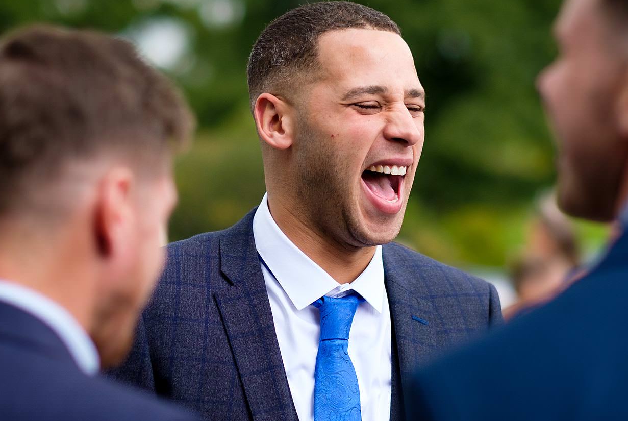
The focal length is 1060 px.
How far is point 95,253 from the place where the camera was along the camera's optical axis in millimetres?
1760

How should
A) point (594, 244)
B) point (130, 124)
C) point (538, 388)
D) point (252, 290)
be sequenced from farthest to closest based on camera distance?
point (594, 244) → point (252, 290) → point (130, 124) → point (538, 388)

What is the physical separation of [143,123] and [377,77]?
64.9 inches

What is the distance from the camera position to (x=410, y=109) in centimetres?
349

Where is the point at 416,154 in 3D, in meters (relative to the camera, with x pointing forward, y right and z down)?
(3.51, 0.34, -0.18)

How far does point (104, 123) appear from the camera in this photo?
1.77 metres

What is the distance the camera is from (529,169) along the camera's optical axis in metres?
31.6

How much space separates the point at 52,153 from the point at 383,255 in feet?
6.34

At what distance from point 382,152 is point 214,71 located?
29976mm

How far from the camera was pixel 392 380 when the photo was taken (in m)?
3.13

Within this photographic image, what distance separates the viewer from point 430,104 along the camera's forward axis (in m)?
31.1

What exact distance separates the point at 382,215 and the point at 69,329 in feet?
5.71

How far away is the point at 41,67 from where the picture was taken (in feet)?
5.80

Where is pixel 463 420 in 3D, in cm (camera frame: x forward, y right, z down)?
(151, 22, 30)

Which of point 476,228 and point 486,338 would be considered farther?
point 476,228

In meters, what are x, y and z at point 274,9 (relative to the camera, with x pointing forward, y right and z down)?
(31.36, -1.14, -5.84)

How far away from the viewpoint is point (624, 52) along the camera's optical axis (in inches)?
66.0

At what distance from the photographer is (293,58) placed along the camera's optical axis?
3486 millimetres

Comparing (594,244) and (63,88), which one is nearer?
(63,88)

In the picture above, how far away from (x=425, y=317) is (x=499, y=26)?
26633 millimetres

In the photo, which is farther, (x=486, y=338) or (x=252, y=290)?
(x=252, y=290)

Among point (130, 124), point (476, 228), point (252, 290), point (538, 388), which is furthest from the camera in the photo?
point (476, 228)

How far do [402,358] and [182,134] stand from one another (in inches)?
55.8
